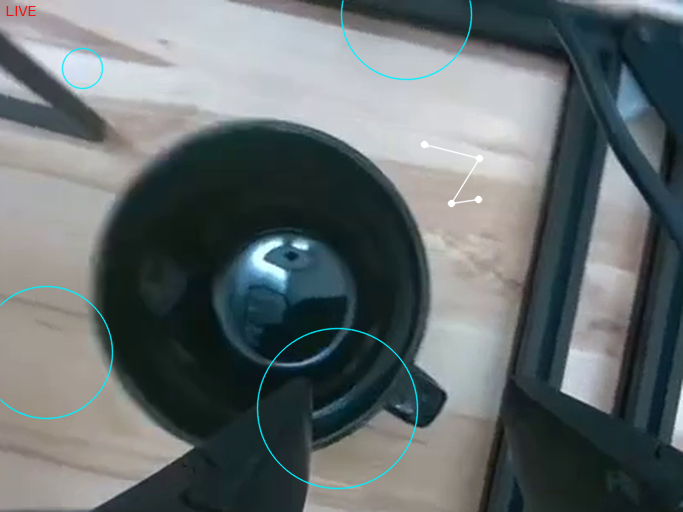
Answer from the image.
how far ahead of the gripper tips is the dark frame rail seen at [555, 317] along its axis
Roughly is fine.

14 centimeters

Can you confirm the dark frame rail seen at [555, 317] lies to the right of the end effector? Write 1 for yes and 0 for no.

1

